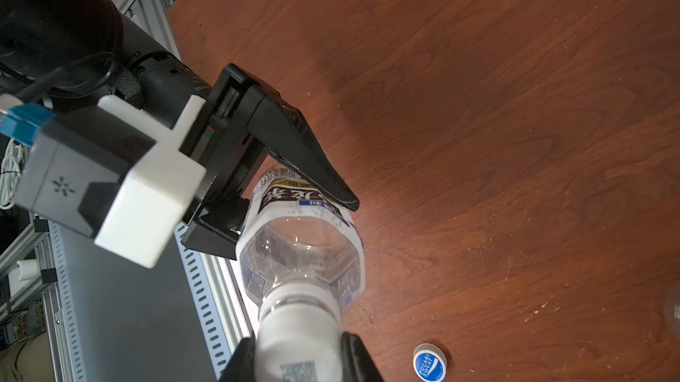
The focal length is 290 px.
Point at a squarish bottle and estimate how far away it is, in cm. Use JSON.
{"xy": [283, 285], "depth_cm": 11.4}
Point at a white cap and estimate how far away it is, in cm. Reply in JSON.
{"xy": [297, 356], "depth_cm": 9.0}
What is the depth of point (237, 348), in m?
0.087
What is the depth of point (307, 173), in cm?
15.6
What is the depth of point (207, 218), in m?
0.163
